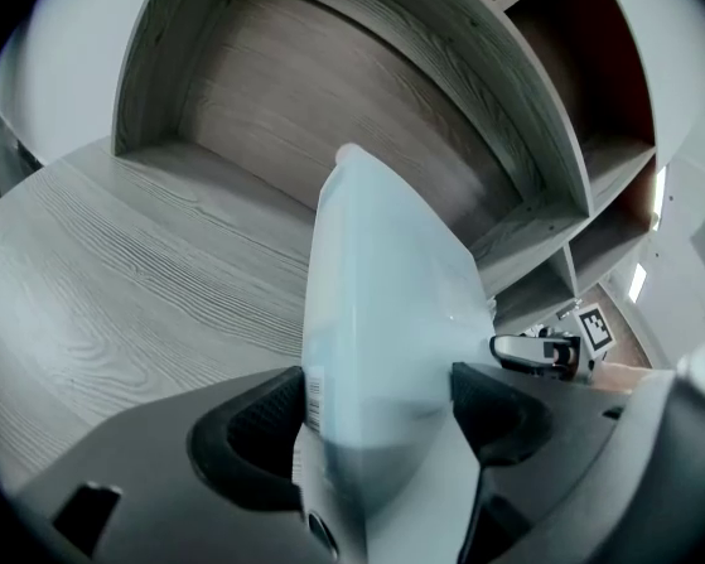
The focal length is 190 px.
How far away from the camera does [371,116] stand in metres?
0.223

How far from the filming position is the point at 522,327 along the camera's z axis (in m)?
0.395

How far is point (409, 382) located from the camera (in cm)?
8.7

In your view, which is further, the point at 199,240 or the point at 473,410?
the point at 199,240

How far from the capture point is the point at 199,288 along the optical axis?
15.2cm

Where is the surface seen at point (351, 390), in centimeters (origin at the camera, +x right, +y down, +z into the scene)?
(-0.1, 4.4, 7.1)

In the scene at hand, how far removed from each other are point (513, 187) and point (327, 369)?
0.425m

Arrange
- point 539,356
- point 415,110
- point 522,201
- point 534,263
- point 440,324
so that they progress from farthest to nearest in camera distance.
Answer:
point 522,201 → point 534,263 → point 415,110 → point 539,356 → point 440,324

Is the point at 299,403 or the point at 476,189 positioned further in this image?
the point at 476,189

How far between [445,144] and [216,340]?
1.257 ft

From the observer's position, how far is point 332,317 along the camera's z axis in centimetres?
8.5

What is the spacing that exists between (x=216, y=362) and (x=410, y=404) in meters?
0.143

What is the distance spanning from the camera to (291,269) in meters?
0.232

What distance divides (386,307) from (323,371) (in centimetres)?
4.2

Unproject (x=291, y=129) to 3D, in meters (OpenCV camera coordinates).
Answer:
(-0.098, -0.232, 0.240)

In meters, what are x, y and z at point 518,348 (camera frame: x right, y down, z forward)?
(0.179, 0.076, 0.158)

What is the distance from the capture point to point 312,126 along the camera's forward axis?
0.238 m

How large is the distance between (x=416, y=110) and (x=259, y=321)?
1.113 ft

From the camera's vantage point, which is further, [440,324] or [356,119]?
[356,119]

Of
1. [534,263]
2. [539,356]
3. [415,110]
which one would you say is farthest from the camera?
[534,263]

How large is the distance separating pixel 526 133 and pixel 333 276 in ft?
1.155

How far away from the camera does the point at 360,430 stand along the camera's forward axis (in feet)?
0.216

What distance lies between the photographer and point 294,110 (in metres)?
0.219
